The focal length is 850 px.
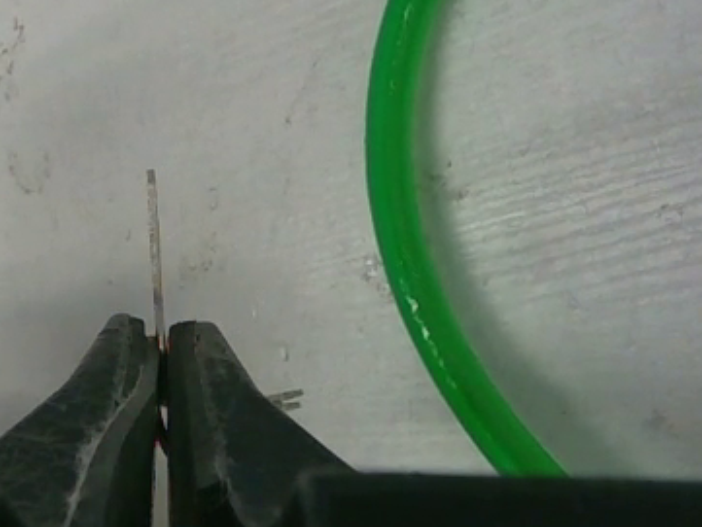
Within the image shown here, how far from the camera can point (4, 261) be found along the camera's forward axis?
1.011 feet

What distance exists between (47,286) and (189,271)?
0.067 meters

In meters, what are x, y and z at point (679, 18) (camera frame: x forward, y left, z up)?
(0.204, -0.072, 0.055)

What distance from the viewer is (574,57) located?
0.703 feet

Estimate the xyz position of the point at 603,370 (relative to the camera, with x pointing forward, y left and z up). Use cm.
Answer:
(21.1, -5.6, -2.4)

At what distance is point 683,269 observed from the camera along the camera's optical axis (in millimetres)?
204

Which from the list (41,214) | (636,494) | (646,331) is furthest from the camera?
(41,214)

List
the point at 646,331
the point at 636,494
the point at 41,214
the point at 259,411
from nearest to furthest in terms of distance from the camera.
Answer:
the point at 636,494 → the point at 259,411 → the point at 646,331 → the point at 41,214

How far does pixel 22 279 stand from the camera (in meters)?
0.303

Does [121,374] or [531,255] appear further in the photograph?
[531,255]

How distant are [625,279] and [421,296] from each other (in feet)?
0.149

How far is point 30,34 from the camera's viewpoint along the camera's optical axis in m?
0.304

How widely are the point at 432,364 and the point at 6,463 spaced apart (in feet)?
0.477

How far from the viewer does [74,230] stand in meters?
0.291

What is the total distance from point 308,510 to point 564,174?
0.187 m

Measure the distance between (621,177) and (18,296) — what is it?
21.2 centimetres

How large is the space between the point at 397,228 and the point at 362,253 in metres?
0.023

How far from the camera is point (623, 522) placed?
0.036 m

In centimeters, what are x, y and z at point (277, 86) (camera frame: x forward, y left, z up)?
(25.3, 2.3, 5.3)

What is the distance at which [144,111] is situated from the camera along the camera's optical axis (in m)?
0.277

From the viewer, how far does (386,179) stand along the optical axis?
0.723 ft

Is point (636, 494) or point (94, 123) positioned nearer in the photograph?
point (636, 494)
